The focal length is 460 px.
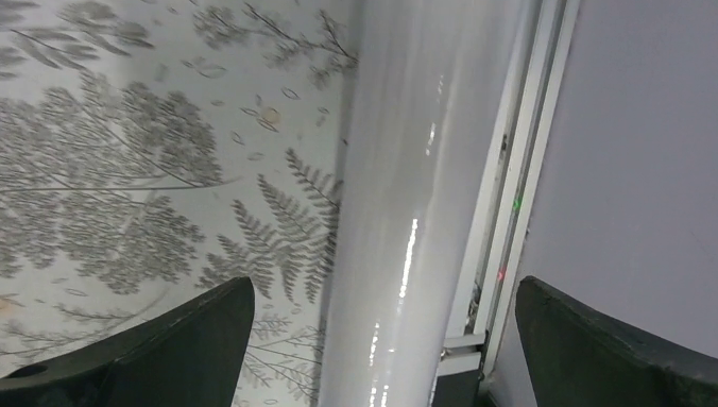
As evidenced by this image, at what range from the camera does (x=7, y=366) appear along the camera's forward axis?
0.238m

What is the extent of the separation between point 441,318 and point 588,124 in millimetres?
157

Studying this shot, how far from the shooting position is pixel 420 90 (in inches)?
7.53

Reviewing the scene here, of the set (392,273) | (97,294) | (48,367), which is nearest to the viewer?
(48,367)

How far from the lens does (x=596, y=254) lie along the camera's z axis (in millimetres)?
279

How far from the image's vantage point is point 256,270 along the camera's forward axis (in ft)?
0.835

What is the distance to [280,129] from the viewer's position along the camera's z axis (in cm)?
23.0

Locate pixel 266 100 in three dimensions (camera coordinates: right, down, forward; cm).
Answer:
(-4.4, -4.9, 22.3)

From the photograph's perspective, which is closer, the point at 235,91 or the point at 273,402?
the point at 235,91

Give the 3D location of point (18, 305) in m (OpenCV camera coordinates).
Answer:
(-0.165, 0.050, 0.228)

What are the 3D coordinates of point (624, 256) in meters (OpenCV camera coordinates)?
(0.156, 0.031, 0.260)

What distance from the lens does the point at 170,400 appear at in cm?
9.3

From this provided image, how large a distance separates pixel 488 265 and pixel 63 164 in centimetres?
26.3

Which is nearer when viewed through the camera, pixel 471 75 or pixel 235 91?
pixel 471 75

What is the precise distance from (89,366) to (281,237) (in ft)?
0.573

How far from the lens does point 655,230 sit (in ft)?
0.789

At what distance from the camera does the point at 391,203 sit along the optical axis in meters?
0.205

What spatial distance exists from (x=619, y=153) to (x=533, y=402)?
0.211 metres

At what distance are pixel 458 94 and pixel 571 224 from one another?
159mm

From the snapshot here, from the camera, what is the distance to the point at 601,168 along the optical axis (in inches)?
10.74

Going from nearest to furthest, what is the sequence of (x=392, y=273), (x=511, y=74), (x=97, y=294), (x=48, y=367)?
(x=48, y=367) < (x=392, y=273) < (x=97, y=294) < (x=511, y=74)

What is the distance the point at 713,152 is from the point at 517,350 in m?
0.208

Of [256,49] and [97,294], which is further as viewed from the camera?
[97,294]
